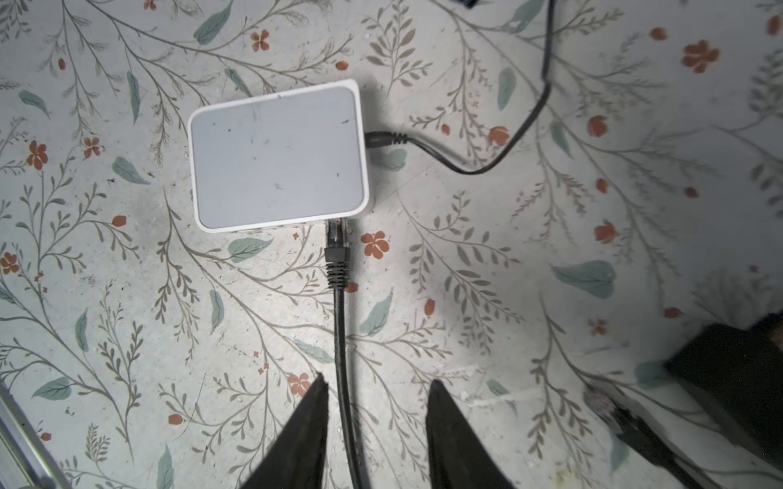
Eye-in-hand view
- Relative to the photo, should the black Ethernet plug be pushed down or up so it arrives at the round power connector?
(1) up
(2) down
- (1) up
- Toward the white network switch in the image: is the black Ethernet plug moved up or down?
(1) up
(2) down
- (1) up
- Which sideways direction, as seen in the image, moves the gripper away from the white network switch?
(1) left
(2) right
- (2) right
